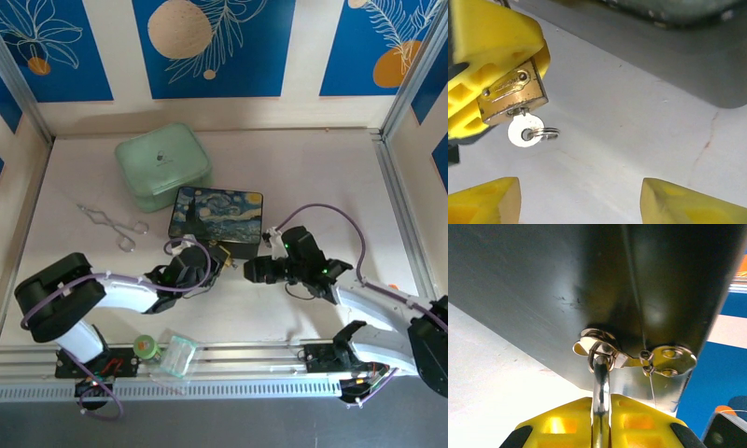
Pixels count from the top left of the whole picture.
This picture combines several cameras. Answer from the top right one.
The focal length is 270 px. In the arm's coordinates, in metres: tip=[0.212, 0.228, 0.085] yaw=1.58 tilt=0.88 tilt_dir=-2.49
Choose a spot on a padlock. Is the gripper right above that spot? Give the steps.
Padlock: pixel (512, 94)
Spot straight below the gripper: (655, 175)
Offset right in the image ≈ -0.031 m
Offset up in the image ≈ 0.037 m
Image right, in the arm's axes = (cos(yaw), sin(yaw)) = (cos(1.58), sin(1.58)) = (-0.009, 1.000)
Image up, in the arm's axes = (-sin(yaw), cos(yaw)) = (-1.000, -0.009)
Move = offset right · image right + offset up · image up = -0.031 · (-0.009, 1.000) + 0.037 · (-1.000, -0.009) = (-0.037, -0.031) m
New position = tip + move = (0.212, 0.228) + (-0.037, -0.031) = (0.175, 0.197) m
Length of the move = √((-0.037)² + (-0.031)²) = 0.048 m
Lined up (within 0.02 m)? 0.048 ≥ 0.02, so no
